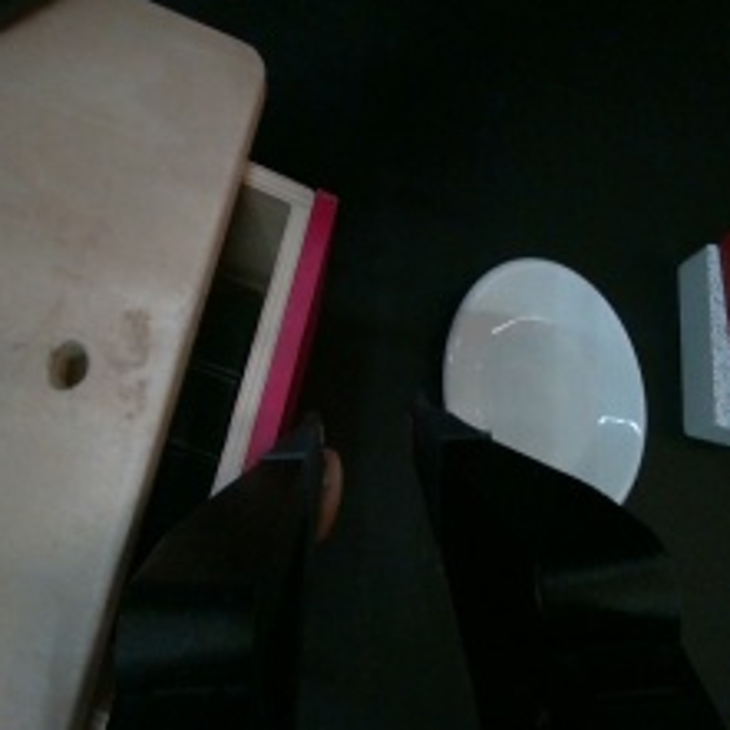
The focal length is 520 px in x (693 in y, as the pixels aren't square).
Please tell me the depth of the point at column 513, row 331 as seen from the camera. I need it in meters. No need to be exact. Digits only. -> 0.25
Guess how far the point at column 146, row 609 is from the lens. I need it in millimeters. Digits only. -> 70
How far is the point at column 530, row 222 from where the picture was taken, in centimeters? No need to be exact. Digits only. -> 27
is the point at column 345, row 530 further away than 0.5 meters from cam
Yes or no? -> no
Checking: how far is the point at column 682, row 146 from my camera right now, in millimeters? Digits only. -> 295
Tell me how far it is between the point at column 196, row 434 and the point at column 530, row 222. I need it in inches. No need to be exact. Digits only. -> 7
